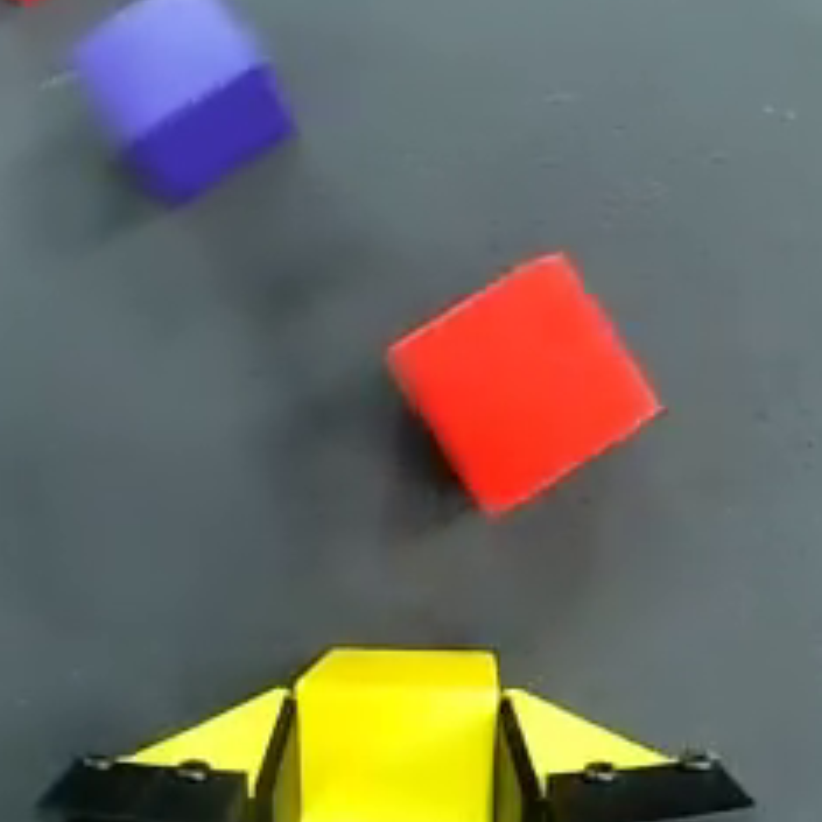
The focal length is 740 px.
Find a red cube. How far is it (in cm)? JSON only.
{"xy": [526, 386], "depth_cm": 10.7}
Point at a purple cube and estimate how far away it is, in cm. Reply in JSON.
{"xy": [176, 75], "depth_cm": 11.9}
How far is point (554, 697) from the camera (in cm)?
13.3
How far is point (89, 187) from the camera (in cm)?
15.3
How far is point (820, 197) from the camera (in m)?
0.135
